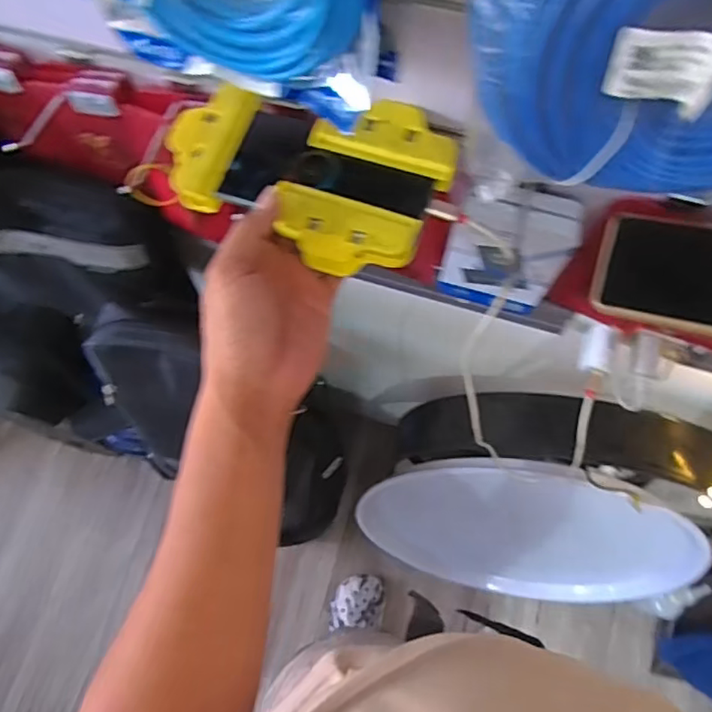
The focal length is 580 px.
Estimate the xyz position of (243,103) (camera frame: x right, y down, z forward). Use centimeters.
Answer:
(-7.9, -17.9, 41.2)

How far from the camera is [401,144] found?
39.3 centimetres

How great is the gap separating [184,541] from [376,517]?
2.571ft

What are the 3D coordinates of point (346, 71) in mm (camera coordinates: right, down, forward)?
(-5, -159, 325)

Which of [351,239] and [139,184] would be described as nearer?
[351,239]

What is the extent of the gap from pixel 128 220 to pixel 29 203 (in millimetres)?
99

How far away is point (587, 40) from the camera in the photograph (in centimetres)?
24.7

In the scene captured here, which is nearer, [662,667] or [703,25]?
[703,25]

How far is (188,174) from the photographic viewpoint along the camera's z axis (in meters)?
0.40

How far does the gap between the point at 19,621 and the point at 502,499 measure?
3.521ft

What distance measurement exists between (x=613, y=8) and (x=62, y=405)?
1040 millimetres

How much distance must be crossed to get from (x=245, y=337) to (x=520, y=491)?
80.3 centimetres

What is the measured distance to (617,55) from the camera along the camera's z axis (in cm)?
24.7

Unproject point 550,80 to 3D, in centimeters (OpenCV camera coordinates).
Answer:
(8.9, -12.6, 26.7)

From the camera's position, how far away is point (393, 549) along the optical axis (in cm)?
113.4

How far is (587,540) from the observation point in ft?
3.42

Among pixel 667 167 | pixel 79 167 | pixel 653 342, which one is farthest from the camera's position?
pixel 653 342

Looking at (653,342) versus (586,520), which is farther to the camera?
(586,520)

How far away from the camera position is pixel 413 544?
3.692 feet

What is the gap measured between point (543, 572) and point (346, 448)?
485mm

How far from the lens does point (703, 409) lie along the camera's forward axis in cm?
78.0

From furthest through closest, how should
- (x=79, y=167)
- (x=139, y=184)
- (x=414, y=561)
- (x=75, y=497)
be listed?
(x=75, y=497) > (x=414, y=561) > (x=79, y=167) > (x=139, y=184)

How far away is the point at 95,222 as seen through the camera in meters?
0.58
